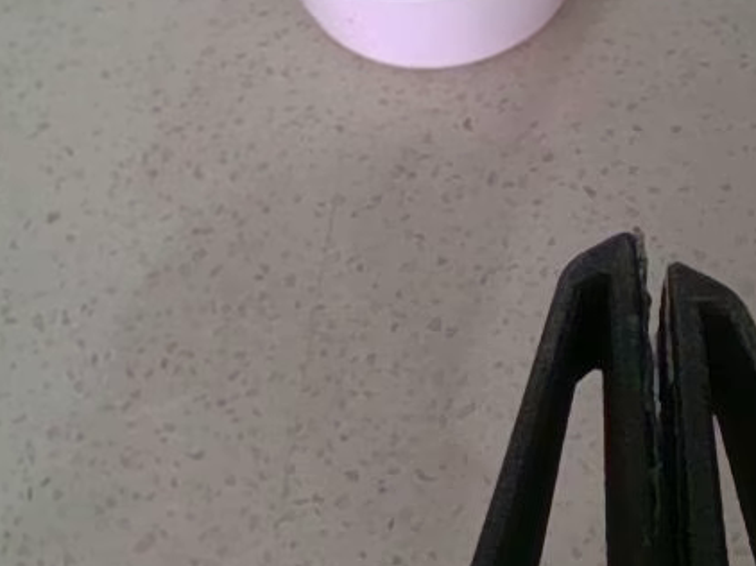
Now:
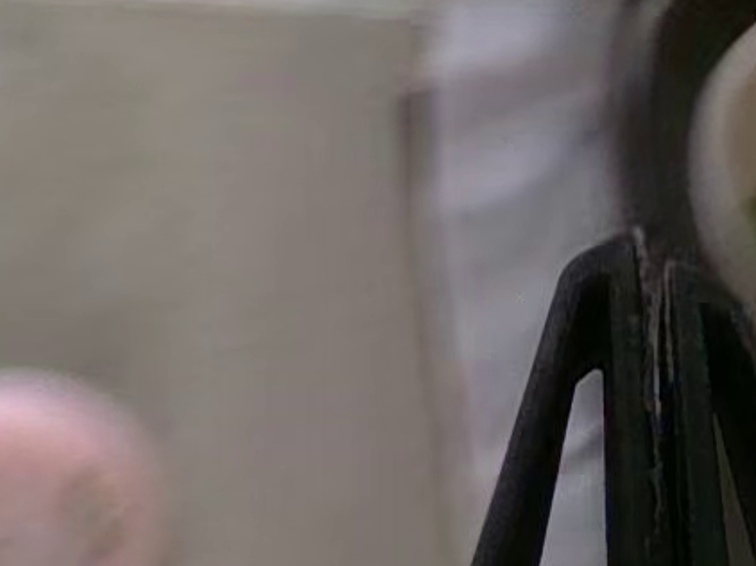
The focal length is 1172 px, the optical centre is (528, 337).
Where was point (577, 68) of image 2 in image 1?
out of view
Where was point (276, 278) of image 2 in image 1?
out of view
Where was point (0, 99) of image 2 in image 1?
out of view
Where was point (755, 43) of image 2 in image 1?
out of view
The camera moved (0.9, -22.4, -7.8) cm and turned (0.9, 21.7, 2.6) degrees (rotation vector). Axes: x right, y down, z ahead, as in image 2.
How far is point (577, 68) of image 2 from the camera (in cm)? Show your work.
In image 1: out of view, so can't triangulate
Depth by eye ≈ 68.9 cm
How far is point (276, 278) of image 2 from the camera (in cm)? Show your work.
In image 1: out of view, so can't triangulate
Depth by eye ≈ 58.6 cm
